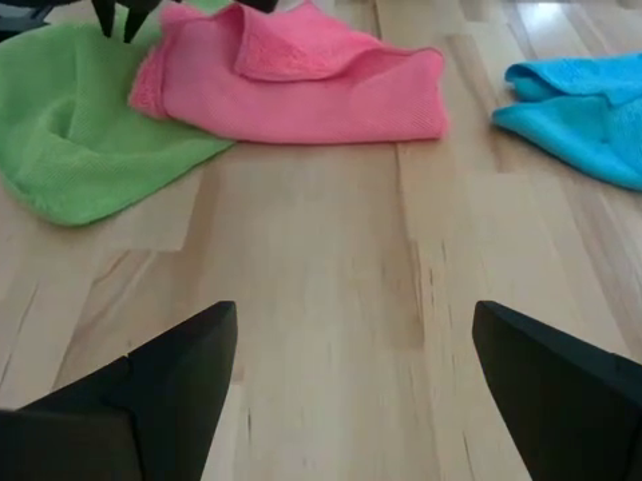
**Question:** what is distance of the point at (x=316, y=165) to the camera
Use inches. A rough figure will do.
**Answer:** 12 inches

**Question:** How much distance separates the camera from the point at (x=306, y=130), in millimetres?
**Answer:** 319 millimetres

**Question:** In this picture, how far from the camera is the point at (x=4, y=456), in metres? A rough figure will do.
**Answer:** 0.04 metres

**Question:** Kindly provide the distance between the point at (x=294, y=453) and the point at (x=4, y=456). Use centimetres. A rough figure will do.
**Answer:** 18 centimetres

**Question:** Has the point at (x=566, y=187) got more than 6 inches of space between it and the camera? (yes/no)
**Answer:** Yes

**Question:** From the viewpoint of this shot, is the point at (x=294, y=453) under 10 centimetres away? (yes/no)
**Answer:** No

